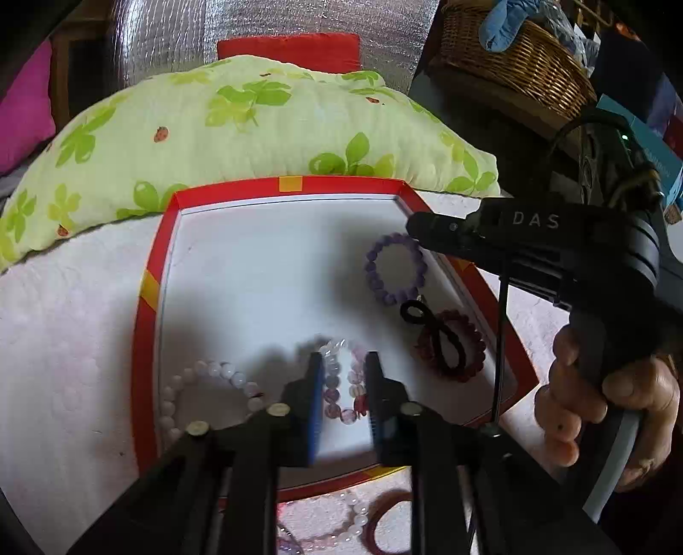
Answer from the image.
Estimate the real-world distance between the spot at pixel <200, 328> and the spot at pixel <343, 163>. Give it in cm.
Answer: Close to 23.3 centimetres.
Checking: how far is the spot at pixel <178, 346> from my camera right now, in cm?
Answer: 15.2 centimetres, roughly.
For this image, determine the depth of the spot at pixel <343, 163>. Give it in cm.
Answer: I'd estimate 27.8 centimetres.
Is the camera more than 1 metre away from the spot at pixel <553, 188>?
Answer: no
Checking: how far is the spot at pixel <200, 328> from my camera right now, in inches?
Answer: 6.4 inches, roughly.
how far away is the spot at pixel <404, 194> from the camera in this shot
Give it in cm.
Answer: Approximately 30.1 centimetres.
